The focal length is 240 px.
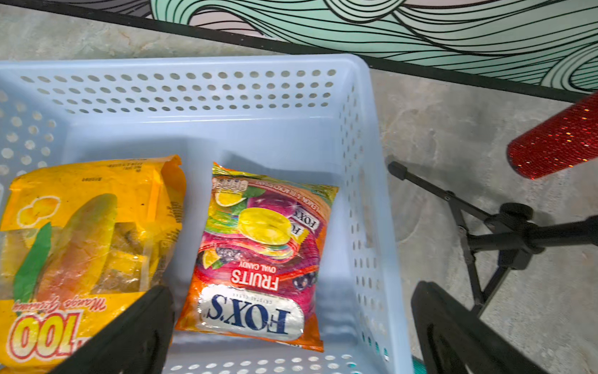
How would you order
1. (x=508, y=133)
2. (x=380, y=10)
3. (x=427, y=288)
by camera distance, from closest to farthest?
(x=427, y=288) → (x=380, y=10) → (x=508, y=133)

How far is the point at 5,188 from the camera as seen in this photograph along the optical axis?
0.22 meters

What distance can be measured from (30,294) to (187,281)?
0.12 meters

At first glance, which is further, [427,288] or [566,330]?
[566,330]

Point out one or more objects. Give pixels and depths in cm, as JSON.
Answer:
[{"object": "basket", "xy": [178, 90], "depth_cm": 25.2}, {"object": "yellow bag", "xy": [61, 239], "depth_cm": 19.1}]

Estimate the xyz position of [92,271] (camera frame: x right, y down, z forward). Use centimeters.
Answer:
(-17.1, 6.5, 18.6)

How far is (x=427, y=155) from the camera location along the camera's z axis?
322 millimetres

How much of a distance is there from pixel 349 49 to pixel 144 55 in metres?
0.29

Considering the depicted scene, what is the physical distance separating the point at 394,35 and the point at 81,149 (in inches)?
16.10

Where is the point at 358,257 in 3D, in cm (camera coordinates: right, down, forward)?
(5.6, 6.3, 23.3)

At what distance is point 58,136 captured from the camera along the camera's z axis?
26.5 centimetres

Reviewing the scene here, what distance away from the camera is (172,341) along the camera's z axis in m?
0.23

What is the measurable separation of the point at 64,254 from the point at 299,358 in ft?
0.71

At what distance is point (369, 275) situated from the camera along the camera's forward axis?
214 millimetres

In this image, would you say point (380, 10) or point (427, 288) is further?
point (380, 10)

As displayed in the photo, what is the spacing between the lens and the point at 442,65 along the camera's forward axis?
0.35 metres

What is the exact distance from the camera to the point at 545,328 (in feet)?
0.88

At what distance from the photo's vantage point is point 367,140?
22.2 centimetres
